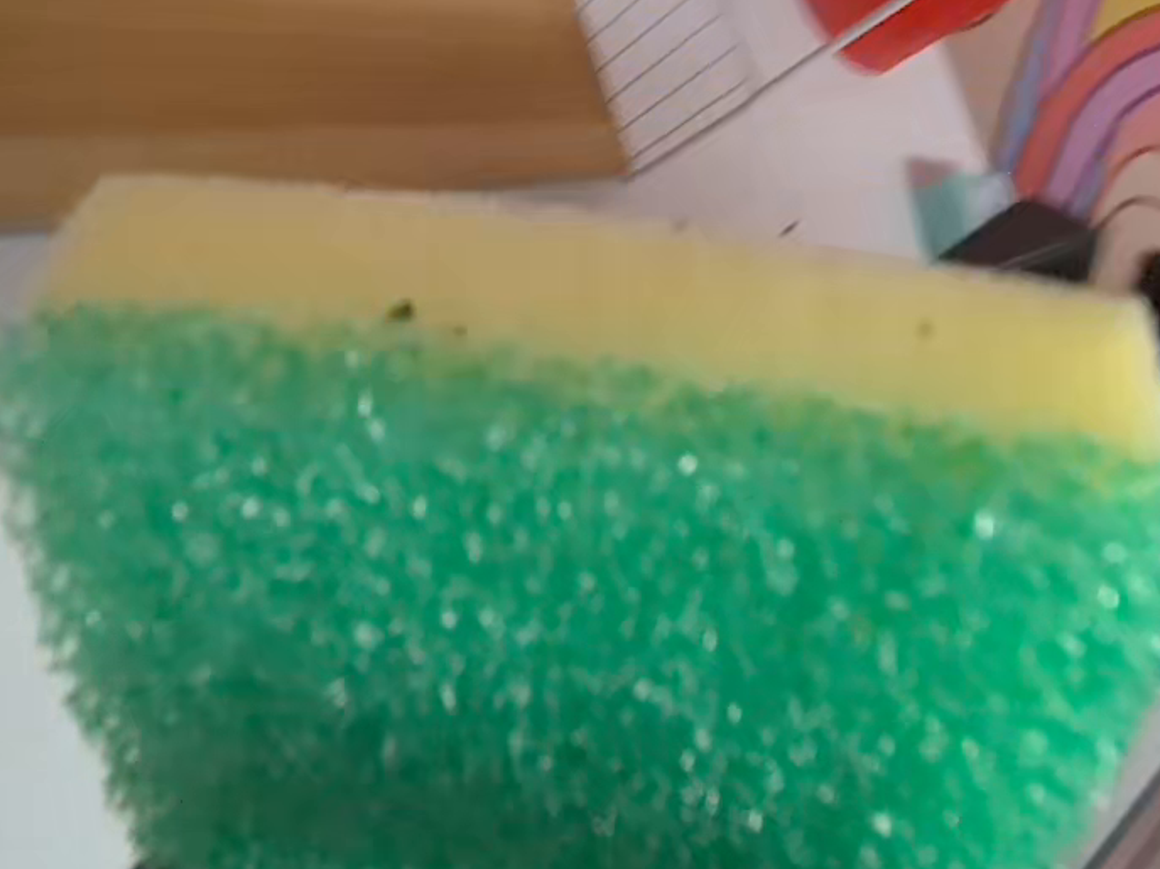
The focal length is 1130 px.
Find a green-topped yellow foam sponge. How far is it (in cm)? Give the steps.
Location: (617, 589)
Opposite edges: (74, 709), (1098, 802)
Span in pixels = √((1098 − 74)² + (802 − 709)²) = 1028 px
Real span ≈ 6.4 cm
Distance from the camera = focal length × real span ÷ span in pixels = 1130 × 6.4 ÷ 1028 = 7.0 cm
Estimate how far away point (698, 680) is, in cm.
6.7
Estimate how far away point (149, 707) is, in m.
0.073
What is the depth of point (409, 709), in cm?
7.1
